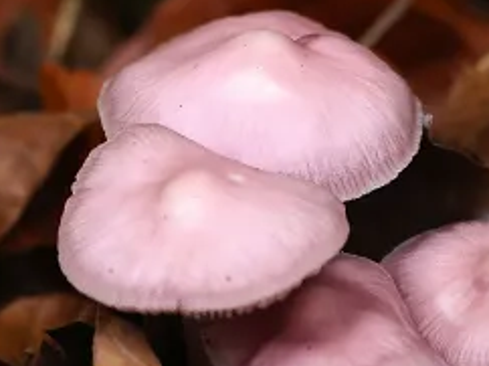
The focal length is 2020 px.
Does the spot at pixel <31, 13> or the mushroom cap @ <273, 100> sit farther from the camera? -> The spot at pixel <31, 13>
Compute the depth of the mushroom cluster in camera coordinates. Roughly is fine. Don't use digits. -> Two hundred twenty-nine millimetres
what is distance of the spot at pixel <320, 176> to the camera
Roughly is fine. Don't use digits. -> Two hundred forty-three millimetres
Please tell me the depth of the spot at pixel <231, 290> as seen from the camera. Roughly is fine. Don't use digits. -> Two hundred twenty-eight millimetres
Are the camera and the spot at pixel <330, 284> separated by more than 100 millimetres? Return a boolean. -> True
